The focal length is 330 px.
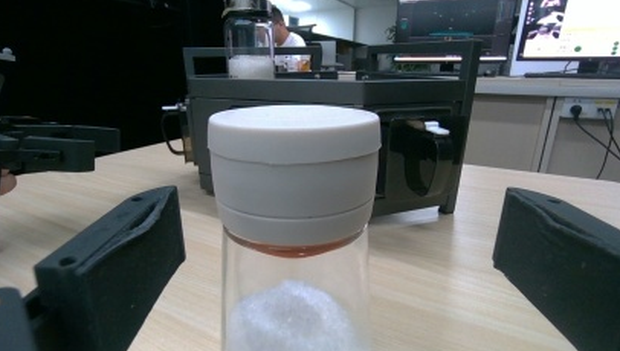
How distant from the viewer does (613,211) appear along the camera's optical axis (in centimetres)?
35.1

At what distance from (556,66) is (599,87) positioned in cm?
39.4

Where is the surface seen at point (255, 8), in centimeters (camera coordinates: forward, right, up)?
(28.8, -4.7, 14.6)

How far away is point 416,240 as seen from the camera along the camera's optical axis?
11.10 inches

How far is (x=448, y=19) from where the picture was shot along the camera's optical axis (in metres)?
1.697

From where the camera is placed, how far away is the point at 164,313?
0.626ft

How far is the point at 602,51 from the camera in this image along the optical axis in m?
1.552

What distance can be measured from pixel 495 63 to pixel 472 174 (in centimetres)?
152.0

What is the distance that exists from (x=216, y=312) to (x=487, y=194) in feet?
1.116

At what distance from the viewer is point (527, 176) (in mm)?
475

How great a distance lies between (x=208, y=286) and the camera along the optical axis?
21.7cm

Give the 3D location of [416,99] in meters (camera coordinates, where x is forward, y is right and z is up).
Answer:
(0.220, 0.070, 0.050)

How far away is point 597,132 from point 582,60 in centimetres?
49.7

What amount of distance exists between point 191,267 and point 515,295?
0.715 ft

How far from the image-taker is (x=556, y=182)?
0.446 m

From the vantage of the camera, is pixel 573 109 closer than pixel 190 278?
No

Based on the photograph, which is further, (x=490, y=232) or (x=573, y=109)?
(x=573, y=109)

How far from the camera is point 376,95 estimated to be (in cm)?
21.2

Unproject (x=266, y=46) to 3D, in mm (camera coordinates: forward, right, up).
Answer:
(301, -40, 118)

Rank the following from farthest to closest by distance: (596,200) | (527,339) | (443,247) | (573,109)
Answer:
1. (573,109)
2. (596,200)
3. (443,247)
4. (527,339)

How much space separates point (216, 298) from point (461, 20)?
1.897 meters

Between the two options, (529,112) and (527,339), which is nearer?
(527,339)

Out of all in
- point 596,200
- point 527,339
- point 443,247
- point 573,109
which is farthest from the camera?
point 573,109
